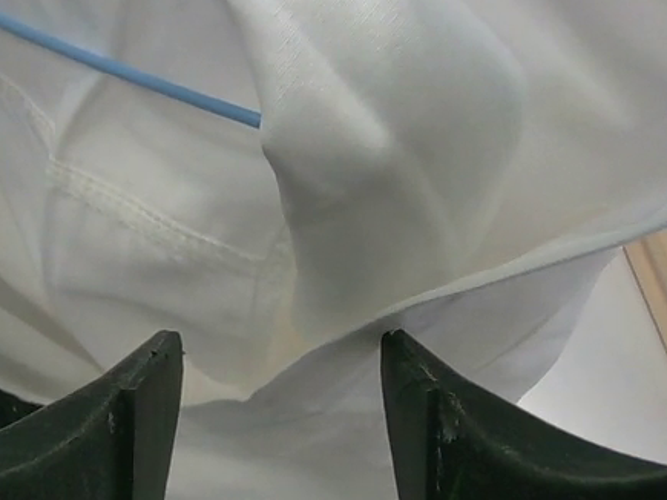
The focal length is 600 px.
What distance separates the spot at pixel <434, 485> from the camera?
About 3.8 in.

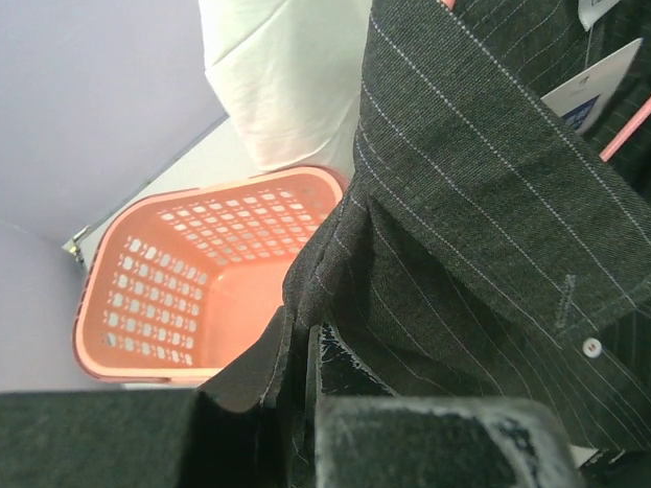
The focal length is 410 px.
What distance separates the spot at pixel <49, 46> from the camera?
About 22.3 in.

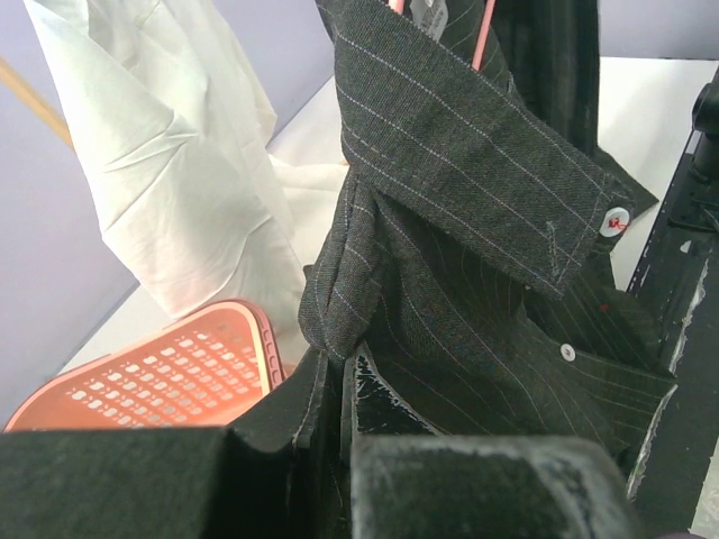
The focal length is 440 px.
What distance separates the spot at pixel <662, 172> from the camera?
About 22.7 in.

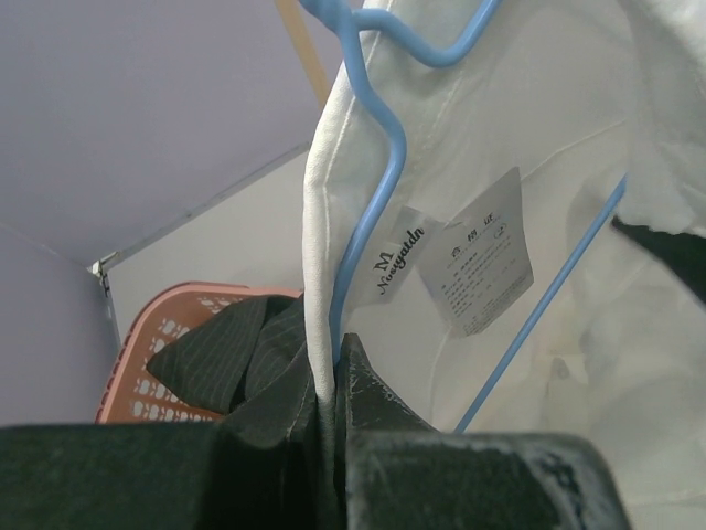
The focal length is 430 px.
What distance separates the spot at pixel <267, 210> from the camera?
About 27.9 in.

